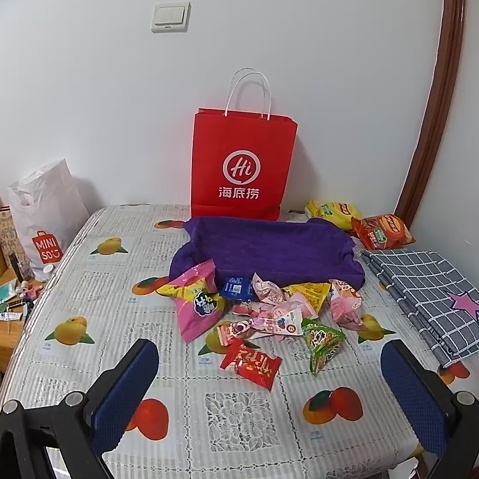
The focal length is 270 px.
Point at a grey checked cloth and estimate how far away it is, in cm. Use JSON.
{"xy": [454, 319], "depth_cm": 42.9}
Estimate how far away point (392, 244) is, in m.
0.675
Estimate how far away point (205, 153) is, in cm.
54.0
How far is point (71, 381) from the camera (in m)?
0.254
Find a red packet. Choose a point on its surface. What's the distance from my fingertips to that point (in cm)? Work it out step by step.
Where the fingertips would meet: pixel (269, 334), depth: about 13.1 cm
Red packet: pixel (254, 366), depth: about 32.0 cm
Forward = object depth - fingertip depth = 32.0 - 13.1 = 18.9 cm
Right of the fingertips: about -2.0 cm
Down from the fingertips: about 9.3 cm
Total distance = sqrt(forward^2 + right^2 + down^2) = sqrt(18.9^2 + (-2.0)^2 + 9.3^2) = 21.2 cm
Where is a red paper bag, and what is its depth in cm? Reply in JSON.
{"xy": [242, 152], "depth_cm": 55.4}
